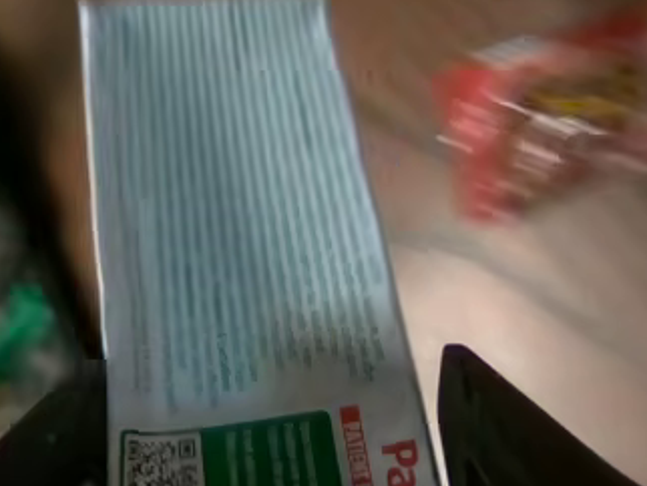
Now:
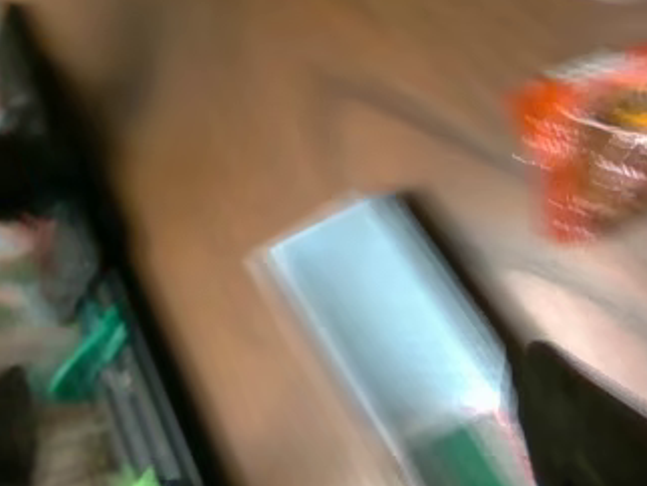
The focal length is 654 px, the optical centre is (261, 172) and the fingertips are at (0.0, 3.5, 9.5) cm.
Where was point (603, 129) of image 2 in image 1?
[523, 112]
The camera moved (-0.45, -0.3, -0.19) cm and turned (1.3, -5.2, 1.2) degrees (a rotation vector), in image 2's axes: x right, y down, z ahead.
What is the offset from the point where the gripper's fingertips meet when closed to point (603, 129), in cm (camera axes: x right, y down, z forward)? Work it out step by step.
Same point in image 1: (523, 112)
Lens distortion: small, but the parallax is too slight for a reliable depth
Depth ≈ 18.9 cm
Right of the camera = (x - centre x) · depth / focal length = (603 - 261) · 18.9 / 654 = 9.9 cm
Down from the camera = (y - centre y) · depth / focal length = (129 - 172) · 18.9 / 654 = -1.2 cm
From the fingertips = (right, down, depth) - fingertips = (9.9, -1.2, 18.9) - (0.0, 3.5, 9.5) = (9.9, -4.7, 9.4) cm
Between the fingers? no
